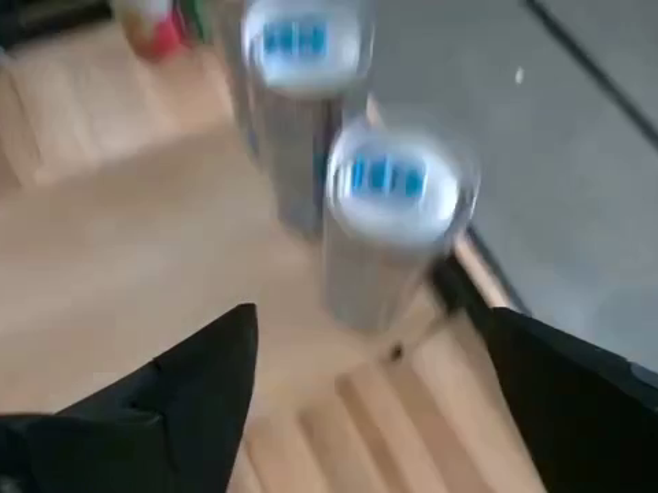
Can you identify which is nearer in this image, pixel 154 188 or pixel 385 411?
pixel 154 188

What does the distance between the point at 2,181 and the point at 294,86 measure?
0.441 metres

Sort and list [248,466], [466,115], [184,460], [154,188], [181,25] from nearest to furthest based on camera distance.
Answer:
1. [184,460]
2. [154,188]
3. [248,466]
4. [181,25]
5. [466,115]

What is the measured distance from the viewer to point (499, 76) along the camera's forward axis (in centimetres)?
159.0

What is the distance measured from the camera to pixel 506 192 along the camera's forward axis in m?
1.414

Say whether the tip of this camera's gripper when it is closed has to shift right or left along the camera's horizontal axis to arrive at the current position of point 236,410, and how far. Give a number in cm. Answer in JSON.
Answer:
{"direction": "left", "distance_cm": 3.2}

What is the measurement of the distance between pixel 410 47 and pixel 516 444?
1.554 m

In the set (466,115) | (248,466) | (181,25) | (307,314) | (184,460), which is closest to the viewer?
(184,460)

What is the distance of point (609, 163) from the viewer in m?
1.464

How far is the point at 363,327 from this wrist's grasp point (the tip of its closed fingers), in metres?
0.152

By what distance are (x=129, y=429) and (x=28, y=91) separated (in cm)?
58.7

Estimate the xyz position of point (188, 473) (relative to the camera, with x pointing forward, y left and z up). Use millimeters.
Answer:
(67, 21, -34)

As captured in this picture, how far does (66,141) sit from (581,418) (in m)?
0.544

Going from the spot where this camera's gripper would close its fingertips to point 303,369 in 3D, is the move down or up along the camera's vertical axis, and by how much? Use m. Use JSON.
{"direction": "down", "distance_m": 0.052}

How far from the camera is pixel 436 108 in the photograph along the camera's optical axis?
152.9cm

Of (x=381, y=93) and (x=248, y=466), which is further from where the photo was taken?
(x=381, y=93)

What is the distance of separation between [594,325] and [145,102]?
1297 millimetres

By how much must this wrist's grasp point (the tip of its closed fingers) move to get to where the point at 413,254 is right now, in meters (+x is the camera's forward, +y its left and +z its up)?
(0.042, -0.015, 0.016)

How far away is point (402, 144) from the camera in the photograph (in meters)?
0.156

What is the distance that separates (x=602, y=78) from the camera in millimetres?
1600

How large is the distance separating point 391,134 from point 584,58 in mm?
1881

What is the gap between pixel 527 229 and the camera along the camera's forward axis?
4.490 ft

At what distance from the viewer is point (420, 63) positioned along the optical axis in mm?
1604

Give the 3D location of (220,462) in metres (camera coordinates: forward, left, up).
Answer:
(0.080, 0.019, -0.039)

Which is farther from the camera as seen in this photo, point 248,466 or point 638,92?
point 638,92

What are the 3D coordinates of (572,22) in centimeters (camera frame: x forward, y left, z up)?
(170.3, -96.1, 88.5)

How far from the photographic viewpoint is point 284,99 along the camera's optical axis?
17.0 centimetres
